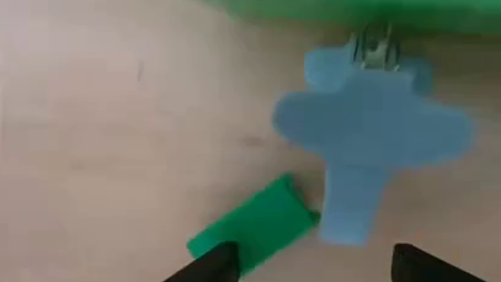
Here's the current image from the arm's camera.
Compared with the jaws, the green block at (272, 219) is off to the left.
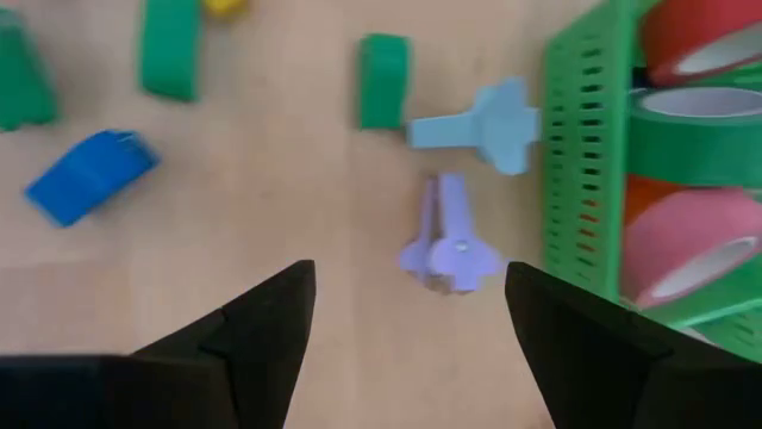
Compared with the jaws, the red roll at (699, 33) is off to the right.
